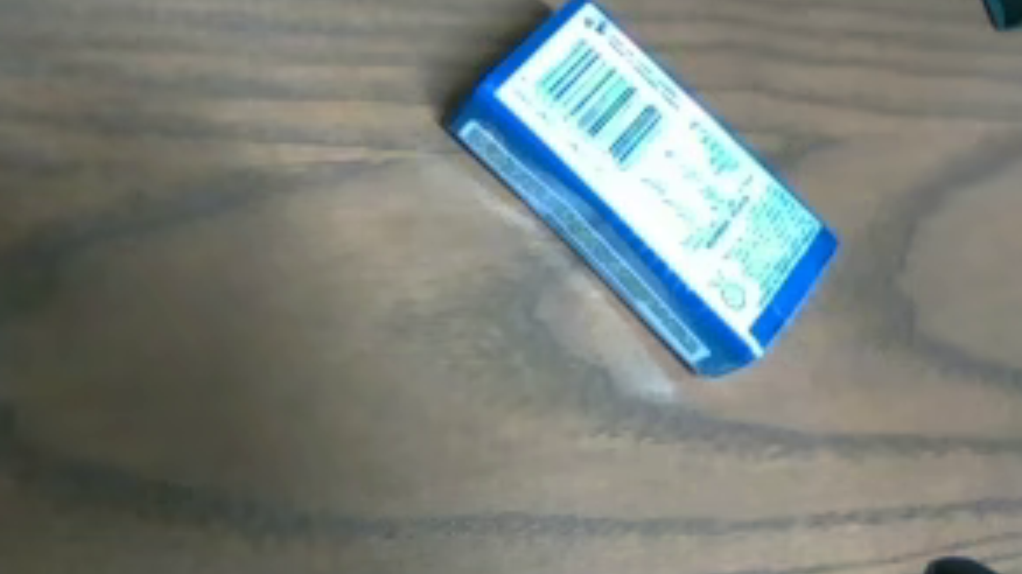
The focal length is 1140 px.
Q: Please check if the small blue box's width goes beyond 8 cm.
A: no
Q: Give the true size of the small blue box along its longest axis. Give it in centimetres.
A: 7.5 cm
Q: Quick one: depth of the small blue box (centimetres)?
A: 22.4 cm
